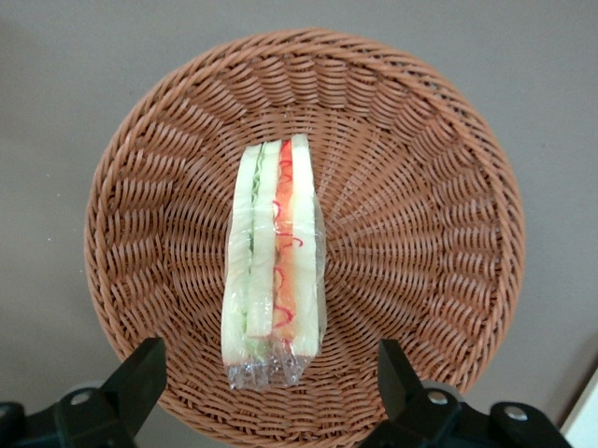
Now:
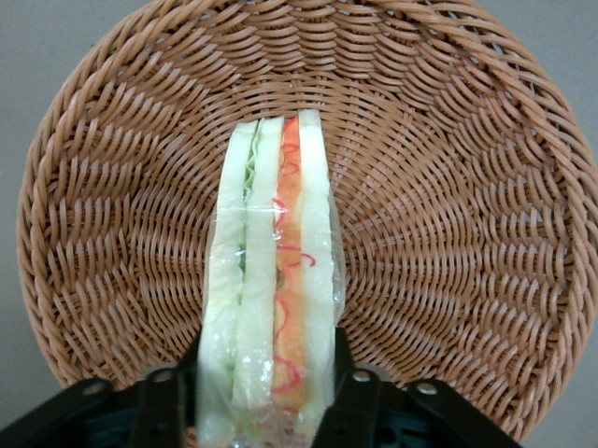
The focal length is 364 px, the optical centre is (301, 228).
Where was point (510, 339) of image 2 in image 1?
[466, 301]
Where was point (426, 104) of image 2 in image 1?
[388, 124]
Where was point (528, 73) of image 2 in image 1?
[455, 102]
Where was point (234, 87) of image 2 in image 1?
[242, 119]
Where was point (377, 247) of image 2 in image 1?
[358, 236]
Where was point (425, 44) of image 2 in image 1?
[381, 83]
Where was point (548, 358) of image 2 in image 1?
[491, 312]
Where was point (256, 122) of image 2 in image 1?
[260, 145]
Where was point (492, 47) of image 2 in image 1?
[429, 84]
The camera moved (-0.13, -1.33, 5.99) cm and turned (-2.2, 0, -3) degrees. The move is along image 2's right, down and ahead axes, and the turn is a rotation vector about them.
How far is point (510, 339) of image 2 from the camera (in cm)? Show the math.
Same point in image 1: (466, 301)
Lens distortion: small
Corrected for the turn = (466, 301) rotated by (2.2, 0, 3) degrees = (461, 295)
Disparity in x = 461 - 510 = -49 px
Pixels from centre = 461 - 301 = 160 px
Depth = (focal length * move right - pixels from centre * move ahead) / disparity = (364 * (-0.13) - 160 * 5.99) / (-49) = (-47.32 - 958.4) / (-49) = -1005.72 / (-49) = 20.5 cm
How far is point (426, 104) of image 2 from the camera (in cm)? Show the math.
Same point in image 1: (388, 124)
Lens distortion: small
Corrected for the turn = (388, 124) rotated by (2.2, 0, 3) degrees = (395, 113)
Disparity in x = 395 - 426 = -31 px
Pixels from centre = 395 - 301 = 94 px
Depth = (focal length * move right - pixels from centre * move ahead) / disparity = (364 * (-0.13) - 94 * 5.99) / (-31) = (-47.32 - 563.06) / (-31) = -610.38 / (-31) = 19.7 cm
